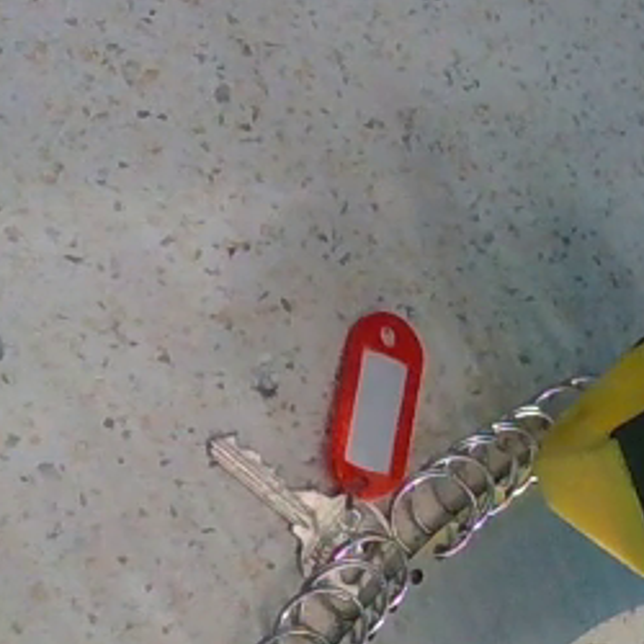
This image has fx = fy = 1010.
measured depth of the key at pixel (318, 516): 24.3 cm
the red tag tip-to-tip length: 4.8 cm
the red tag depth from viewpoint: 25.6 cm
